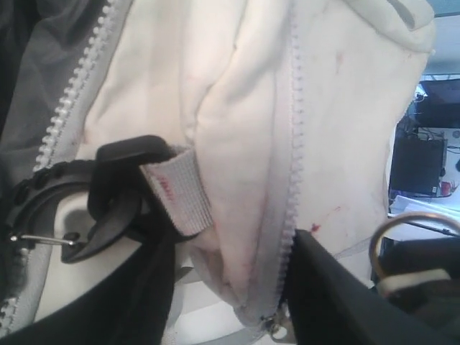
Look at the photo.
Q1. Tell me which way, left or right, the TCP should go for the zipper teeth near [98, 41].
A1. Left

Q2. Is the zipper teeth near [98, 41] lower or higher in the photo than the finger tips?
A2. Higher

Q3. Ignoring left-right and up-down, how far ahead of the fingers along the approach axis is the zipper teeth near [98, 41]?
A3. ~0.8 centimeters

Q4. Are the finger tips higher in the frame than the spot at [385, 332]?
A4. Yes

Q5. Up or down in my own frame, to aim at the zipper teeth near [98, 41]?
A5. Up

